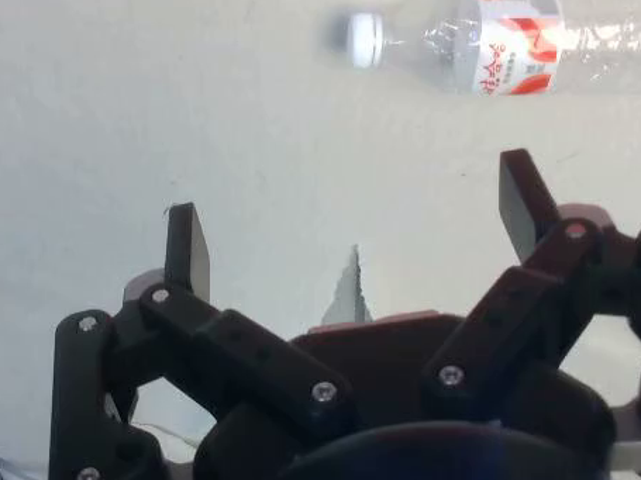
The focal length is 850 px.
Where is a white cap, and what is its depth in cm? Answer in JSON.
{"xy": [364, 26], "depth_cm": 51.8}
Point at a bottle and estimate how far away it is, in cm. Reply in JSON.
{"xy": [583, 33], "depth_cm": 50.2}
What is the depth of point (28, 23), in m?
0.556
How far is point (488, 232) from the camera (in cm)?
68.8
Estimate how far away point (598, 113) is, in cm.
61.0
